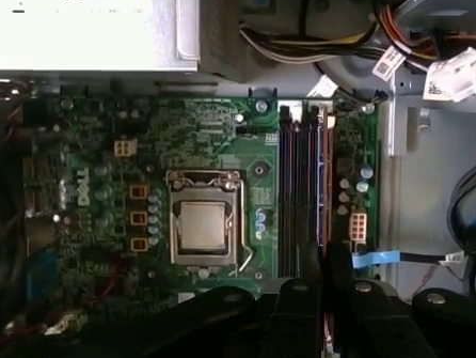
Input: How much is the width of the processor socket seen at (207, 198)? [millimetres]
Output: 48 mm.
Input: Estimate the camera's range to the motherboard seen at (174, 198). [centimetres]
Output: 28.5 cm.
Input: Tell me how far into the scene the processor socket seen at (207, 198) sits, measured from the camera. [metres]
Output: 0.287 m.
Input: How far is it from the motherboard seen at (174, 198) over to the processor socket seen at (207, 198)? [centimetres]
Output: 2.2 cm.
